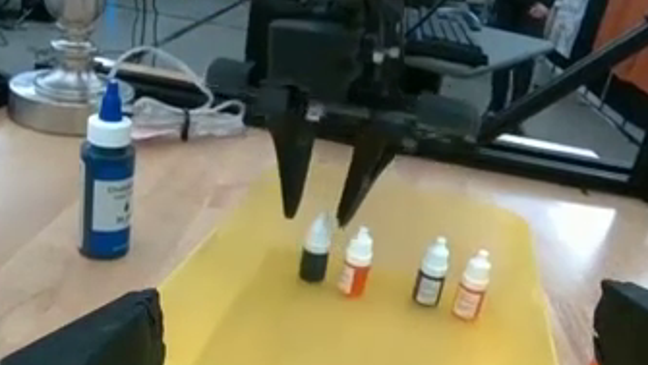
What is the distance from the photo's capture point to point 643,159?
2.383 feet

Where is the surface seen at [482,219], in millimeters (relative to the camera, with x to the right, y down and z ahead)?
(113, 26, 448)

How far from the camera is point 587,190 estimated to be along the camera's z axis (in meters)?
0.740

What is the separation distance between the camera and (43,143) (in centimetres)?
57.8

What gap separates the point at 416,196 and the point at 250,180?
0.627ft

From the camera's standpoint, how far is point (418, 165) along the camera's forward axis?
71.6 cm

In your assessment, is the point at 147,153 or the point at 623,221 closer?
the point at 147,153

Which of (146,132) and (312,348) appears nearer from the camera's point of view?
(312,348)

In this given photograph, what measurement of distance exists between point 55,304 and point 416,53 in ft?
2.369

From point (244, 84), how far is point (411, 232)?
0.162 meters

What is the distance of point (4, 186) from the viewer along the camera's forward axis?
48.8cm

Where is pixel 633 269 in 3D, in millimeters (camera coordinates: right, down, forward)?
(275, 78, 556)

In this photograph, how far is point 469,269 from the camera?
42.1 centimetres

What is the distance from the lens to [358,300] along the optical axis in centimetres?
43.2

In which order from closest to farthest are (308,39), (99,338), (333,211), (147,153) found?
1. (99,338)
2. (308,39)
3. (333,211)
4. (147,153)

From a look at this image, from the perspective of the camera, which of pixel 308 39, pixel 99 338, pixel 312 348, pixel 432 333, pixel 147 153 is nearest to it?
pixel 99 338

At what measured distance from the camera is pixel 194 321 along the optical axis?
0.349m

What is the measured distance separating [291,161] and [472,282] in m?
0.147

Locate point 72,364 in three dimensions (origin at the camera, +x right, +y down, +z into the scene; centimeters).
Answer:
(-3.1, 2.2, 7.5)

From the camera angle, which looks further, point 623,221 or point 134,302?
point 623,221

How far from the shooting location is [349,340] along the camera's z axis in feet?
1.264

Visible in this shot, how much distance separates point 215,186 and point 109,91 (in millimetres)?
185

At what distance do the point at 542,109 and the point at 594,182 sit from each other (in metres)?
0.111
